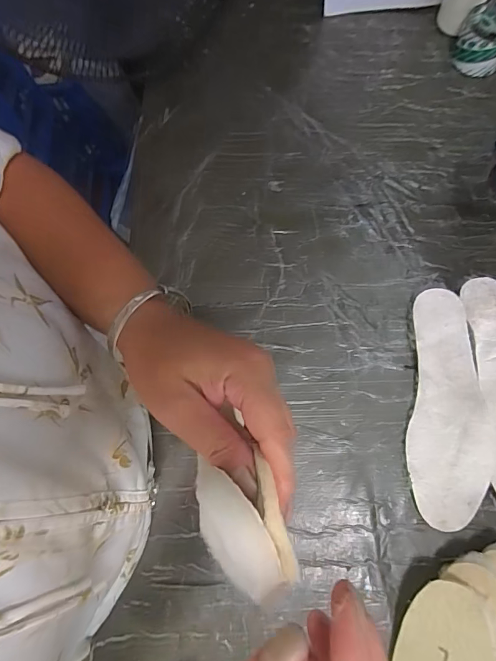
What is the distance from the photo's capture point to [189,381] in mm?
212

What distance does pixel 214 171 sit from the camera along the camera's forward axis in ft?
1.976

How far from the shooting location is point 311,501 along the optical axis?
477 mm

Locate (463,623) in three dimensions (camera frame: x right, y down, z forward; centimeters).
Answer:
(20.4, 27.6, 37.7)

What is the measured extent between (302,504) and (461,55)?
0.705m

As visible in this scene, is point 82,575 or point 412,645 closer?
point 82,575

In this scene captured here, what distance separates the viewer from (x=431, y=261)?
0.545m

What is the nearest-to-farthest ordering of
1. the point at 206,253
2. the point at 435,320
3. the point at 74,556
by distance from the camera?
the point at 74,556 → the point at 435,320 → the point at 206,253

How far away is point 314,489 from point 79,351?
1.091 ft

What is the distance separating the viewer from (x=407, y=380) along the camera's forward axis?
509 mm

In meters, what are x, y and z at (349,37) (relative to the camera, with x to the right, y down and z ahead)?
(0.173, -0.496, 0.654)

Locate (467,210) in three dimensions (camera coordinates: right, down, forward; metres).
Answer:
(0.320, -0.175, 0.562)

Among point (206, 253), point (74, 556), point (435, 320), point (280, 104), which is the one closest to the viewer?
point (74, 556)

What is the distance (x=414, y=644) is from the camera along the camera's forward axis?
1.316 feet

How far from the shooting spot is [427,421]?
47.7 cm

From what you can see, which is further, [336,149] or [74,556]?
[336,149]

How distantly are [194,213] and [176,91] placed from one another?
21.9 cm

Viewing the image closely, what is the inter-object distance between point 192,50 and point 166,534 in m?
0.710

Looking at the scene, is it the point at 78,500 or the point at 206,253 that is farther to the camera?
the point at 206,253

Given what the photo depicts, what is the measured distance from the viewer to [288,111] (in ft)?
2.050

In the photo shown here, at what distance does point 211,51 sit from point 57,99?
0.465m

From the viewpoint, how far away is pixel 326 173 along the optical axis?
0.591m

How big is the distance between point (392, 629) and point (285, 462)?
36.5cm
